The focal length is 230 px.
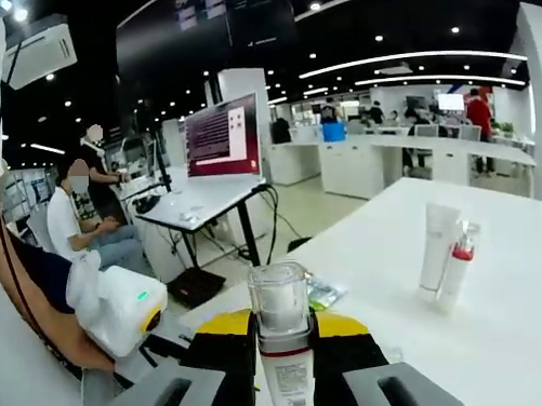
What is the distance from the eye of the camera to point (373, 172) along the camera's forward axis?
8.614ft

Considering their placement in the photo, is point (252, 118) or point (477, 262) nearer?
point (477, 262)

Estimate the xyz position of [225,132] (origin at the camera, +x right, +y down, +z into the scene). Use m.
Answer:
(-0.132, -0.205, 0.634)

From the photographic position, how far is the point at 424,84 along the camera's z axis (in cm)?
412.5

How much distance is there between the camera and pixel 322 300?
39.4 centimetres

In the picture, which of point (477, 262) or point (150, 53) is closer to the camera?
point (477, 262)

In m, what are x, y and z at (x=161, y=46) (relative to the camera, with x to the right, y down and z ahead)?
(-0.329, -0.466, 0.506)

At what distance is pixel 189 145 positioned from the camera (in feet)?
2.47

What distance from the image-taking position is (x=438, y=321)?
0.27 meters

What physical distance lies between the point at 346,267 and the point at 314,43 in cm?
455.4

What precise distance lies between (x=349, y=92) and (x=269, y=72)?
1948 millimetres

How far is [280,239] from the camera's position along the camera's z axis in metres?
2.24

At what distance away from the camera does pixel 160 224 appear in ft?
1.67

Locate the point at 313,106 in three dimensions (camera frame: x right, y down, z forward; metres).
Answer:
(0.894, -2.119, 4.623)

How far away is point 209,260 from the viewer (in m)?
1.99

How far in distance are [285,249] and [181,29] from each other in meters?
1.85

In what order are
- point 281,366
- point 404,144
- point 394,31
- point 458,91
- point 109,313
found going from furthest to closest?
point 458,91
point 394,31
point 404,144
point 109,313
point 281,366

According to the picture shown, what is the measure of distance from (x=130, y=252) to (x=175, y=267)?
0.52 meters

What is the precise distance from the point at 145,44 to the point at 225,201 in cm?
57.9

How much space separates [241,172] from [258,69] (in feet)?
15.16

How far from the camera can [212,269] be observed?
187.9 centimetres

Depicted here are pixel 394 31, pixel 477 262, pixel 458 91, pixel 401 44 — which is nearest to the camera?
pixel 477 262

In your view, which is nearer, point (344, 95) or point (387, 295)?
point (387, 295)
